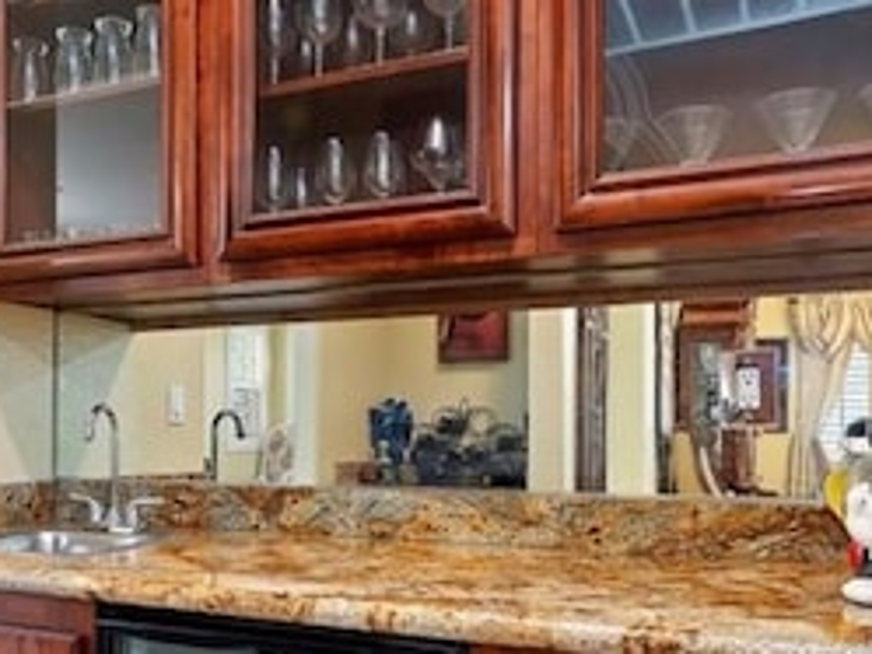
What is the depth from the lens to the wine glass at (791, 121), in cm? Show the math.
Opposite edges: (756, 103), (834, 103)
Real span across the line of sight ≈ 11.7 cm
Span in the image = 834 - 756 = 78 px
Focal length ≈ 970 px
Depth = focal length · real span / span in the image = 970 · 11.7 / 78 = 145.5 cm
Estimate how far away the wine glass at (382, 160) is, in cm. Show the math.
Opposite edges: (382, 129), (382, 200)
Real span across the line of sight ≈ 12.7 cm
Span in the image = 200 - 129 = 71 px
Depth = focal length · real span / span in the image = 970 · 12.7 / 71 = 173.5 cm
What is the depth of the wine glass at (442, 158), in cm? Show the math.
Opposite edges: (436, 114), (442, 193)
Real span across the line of sight ≈ 13.7 cm
Span in the image = √((442 - 436)² + (193 - 114)²) = 79 px
Depth = focal length · real span / span in the image = 970 · 13.7 / 79 = 168.2 cm
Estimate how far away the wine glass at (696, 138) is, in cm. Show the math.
Opposite edges: (655, 119), (728, 119)
Real span across the line of sight ≈ 11.3 cm
Span in the image = 728 - 655 = 73 px
Depth = focal length · real span / span in the image = 970 · 11.3 / 73 = 150.2 cm
